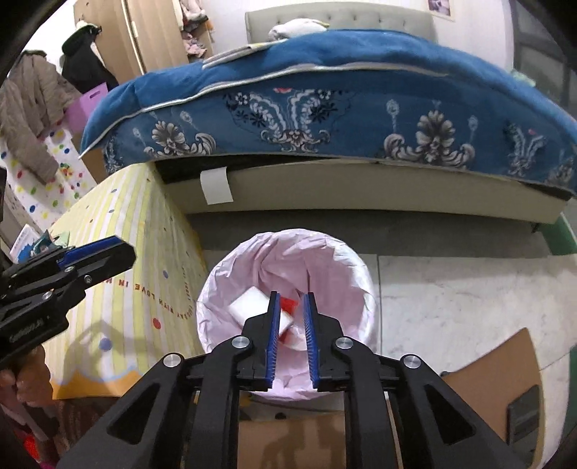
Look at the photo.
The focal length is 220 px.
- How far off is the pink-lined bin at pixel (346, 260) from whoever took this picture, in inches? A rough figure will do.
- 13 inches
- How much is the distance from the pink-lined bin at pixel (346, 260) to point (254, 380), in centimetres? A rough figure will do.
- 29 centimetres
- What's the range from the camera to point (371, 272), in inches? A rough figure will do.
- 24 inches
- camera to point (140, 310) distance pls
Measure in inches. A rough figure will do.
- 8 inches
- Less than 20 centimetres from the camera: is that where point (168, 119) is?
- no
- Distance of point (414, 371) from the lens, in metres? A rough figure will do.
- 0.06 metres
